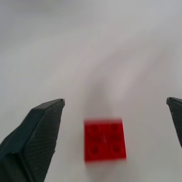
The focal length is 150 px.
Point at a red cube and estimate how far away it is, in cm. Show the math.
Position in the image: (104, 140)
Opposite edges: (84, 141), (124, 137)
Size in the image = sqrt((124 - 84)^2 + (141 - 137)^2) = 40 px
Real size ≈ 3.1 cm
Distance from the camera = focal length * real size / size in the image = 150 * 3.1 / 40 = 11.6 cm
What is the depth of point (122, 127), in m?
0.123
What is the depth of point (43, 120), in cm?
7.0
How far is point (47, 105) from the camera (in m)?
0.082
